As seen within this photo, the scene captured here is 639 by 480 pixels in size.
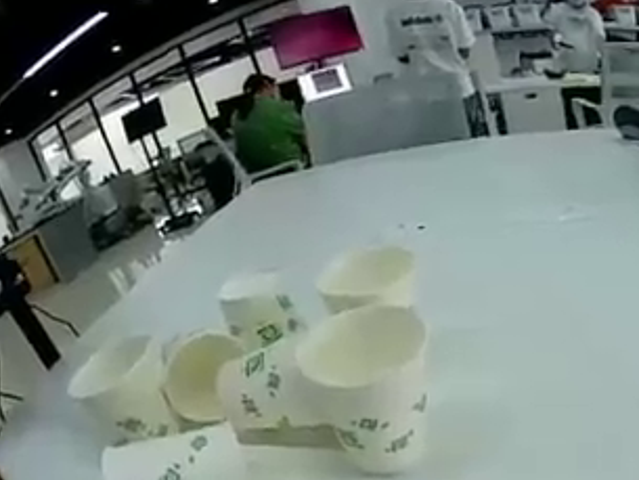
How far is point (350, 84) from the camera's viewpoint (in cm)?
301.5

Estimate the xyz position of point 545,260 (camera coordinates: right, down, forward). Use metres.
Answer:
(0.240, 0.011, 0.427)

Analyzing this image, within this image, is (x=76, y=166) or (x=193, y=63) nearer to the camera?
(x=76, y=166)

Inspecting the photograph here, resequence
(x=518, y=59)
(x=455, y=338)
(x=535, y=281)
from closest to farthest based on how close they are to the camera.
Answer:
(x=455, y=338), (x=535, y=281), (x=518, y=59)

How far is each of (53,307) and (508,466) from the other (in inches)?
169.79

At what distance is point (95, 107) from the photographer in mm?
5432

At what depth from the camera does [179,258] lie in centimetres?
82.6

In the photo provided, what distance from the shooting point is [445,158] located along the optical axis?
0.94 meters

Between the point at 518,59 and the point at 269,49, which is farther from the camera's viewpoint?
the point at 269,49

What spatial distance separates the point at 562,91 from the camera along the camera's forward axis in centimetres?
234.5

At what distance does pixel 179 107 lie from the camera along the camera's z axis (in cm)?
551.2

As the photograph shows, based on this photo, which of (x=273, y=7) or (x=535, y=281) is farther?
(x=273, y=7)

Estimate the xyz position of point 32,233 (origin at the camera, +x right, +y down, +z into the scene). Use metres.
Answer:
(-3.074, -0.239, 4.068)

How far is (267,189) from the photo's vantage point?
1.17 m

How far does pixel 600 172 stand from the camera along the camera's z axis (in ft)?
2.12

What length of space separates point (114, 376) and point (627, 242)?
21.34 inches

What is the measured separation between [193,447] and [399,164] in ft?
2.82

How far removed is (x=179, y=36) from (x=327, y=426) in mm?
6024

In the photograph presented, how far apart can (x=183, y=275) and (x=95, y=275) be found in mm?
3885

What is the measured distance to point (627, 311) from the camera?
311 mm

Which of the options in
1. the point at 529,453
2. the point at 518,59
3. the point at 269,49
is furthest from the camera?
the point at 269,49

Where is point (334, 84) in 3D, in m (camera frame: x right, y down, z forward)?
(0.107, -1.114, 3.000)

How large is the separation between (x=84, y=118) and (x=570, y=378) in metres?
6.52
